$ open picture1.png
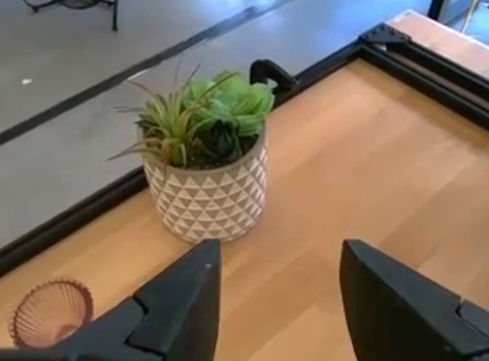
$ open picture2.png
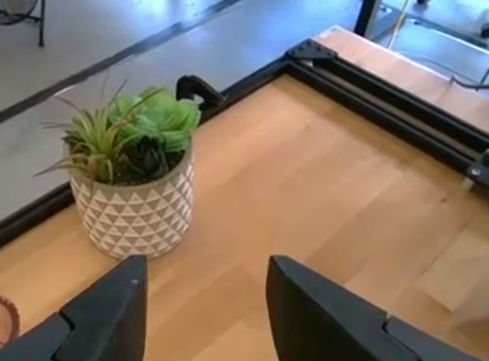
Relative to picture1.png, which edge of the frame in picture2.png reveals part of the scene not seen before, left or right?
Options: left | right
right
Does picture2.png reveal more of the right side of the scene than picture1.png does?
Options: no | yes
yes
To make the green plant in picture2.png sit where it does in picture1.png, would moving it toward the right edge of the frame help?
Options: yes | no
yes
